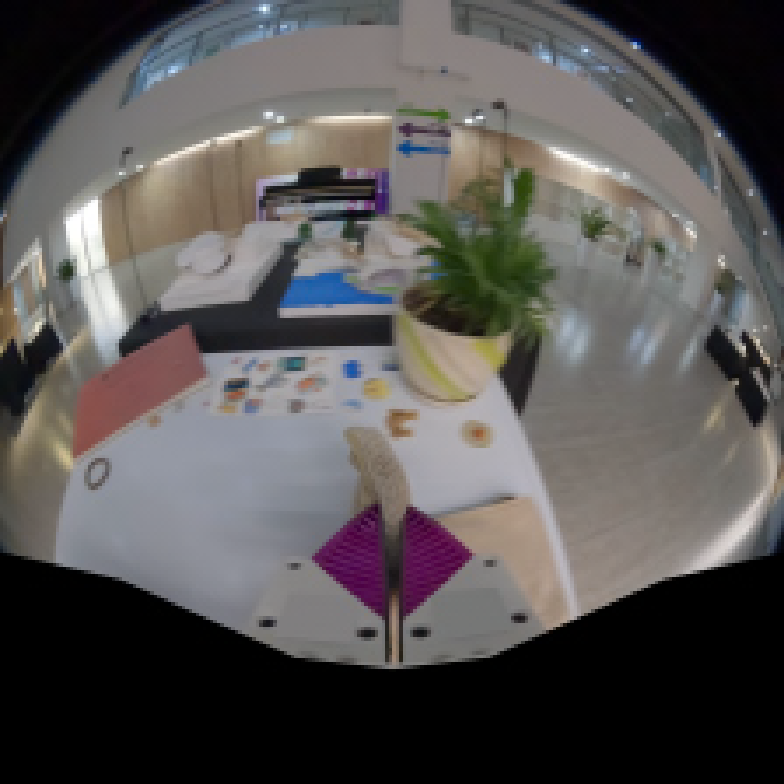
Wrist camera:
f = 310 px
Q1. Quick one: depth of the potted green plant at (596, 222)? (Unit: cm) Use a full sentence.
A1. The distance between the lens and the potted green plant at (596, 222) is 329.5 cm.

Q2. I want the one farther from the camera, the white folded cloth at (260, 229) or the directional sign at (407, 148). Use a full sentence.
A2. For the white folded cloth at (260, 229) versus the directional sign at (407, 148), the deeper object is the directional sign.

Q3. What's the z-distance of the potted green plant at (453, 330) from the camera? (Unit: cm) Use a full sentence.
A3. The potted green plant at (453, 330) lies at roughly 44.0 cm from the camera.

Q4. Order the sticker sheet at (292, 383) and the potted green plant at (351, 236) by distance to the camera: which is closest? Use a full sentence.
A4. In the depth comparison of the sticker sheet at (292, 383) and the potted green plant at (351, 236), the closer one is the sticker sheet.

